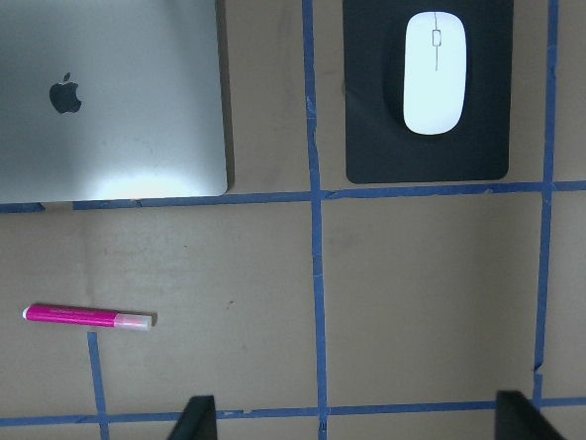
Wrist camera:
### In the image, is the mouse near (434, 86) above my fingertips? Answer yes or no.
yes

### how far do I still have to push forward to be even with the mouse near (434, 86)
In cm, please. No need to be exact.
30 centimeters

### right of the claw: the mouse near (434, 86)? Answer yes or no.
yes

